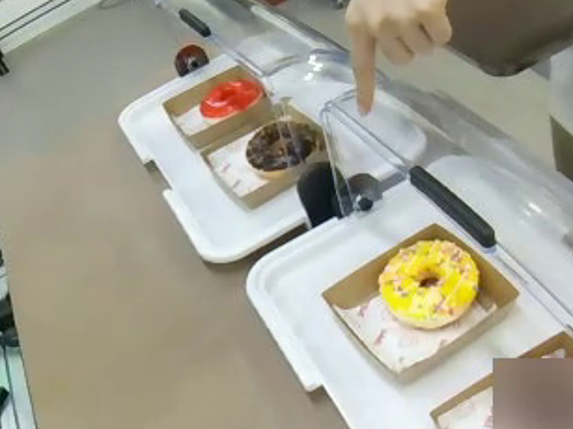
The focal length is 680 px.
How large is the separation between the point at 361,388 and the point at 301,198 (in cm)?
23.6

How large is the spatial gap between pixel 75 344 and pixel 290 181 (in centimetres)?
32.2

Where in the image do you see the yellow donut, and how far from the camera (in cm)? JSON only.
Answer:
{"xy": [426, 284], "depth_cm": 64.4}

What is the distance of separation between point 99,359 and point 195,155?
1.106 feet

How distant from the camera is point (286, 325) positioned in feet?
2.121

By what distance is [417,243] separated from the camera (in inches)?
26.33

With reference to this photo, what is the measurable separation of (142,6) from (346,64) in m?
3.343

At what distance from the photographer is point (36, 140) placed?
2.922 m

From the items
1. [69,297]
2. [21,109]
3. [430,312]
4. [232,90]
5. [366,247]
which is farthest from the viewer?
[21,109]

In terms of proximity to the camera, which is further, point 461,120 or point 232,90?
point 232,90

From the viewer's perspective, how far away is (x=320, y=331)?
65.4 centimetres

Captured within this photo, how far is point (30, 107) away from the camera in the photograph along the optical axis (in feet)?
10.536

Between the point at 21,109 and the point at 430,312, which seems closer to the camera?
the point at 430,312

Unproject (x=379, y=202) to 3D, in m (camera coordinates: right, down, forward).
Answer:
(0.101, -0.014, 0.726)

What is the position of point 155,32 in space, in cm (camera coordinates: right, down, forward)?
(-65.2, -95.5, 338.8)

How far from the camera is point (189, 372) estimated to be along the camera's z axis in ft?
2.203

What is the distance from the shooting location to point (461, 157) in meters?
0.525

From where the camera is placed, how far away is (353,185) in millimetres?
700
